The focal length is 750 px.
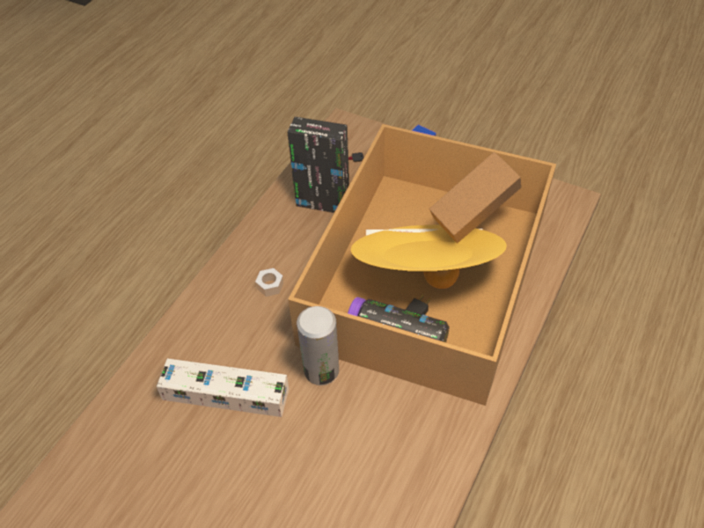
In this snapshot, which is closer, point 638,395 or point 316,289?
point 316,289

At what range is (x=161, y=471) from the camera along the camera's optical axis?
3.369 ft

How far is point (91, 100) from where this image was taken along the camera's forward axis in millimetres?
2713

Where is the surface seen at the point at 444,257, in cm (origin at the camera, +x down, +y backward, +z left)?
(-1.0, -113.0, -14.0)

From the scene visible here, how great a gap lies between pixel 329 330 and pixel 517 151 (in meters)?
1.655

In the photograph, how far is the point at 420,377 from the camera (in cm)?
108.5

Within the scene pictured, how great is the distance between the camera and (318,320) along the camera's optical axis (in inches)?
40.02

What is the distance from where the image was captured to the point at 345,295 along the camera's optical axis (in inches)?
47.50

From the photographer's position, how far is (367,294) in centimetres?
120.6

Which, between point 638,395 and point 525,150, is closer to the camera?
point 638,395

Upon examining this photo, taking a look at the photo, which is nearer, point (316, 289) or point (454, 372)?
point (454, 372)

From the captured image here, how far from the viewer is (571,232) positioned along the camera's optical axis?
50.52 inches

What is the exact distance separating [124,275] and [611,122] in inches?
66.25

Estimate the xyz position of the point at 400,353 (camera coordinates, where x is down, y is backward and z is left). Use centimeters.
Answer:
(12.6, -105.6, -6.9)

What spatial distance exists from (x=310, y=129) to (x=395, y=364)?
15.87 inches

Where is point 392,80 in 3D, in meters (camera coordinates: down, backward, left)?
(-0.673, -2.746, -0.147)

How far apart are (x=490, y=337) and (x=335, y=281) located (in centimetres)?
26.5

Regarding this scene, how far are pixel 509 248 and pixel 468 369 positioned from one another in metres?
0.311

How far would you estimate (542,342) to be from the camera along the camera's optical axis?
6.600 ft

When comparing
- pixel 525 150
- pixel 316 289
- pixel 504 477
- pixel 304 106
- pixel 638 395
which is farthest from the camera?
pixel 304 106

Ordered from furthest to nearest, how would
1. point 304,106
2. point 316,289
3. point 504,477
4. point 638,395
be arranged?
point 304,106 → point 638,395 → point 504,477 → point 316,289

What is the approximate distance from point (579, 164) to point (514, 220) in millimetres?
1258

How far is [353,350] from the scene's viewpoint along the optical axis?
1.098 meters
